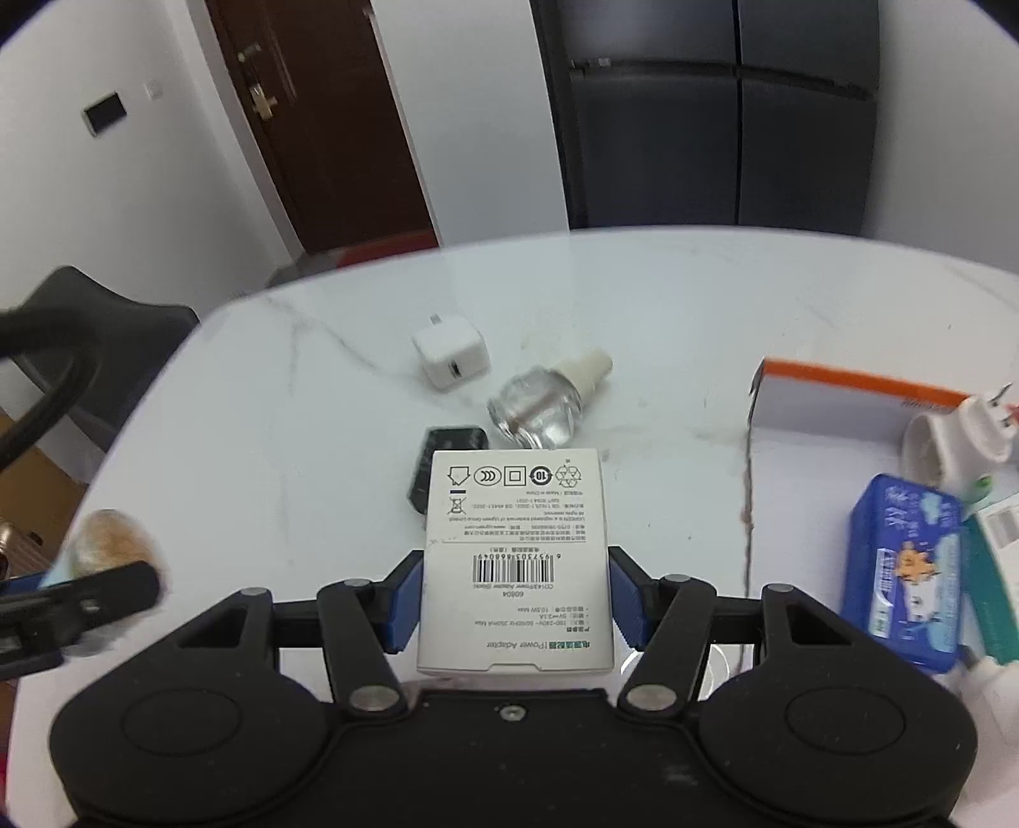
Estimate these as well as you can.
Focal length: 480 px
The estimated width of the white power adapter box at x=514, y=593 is 5.1 cm.
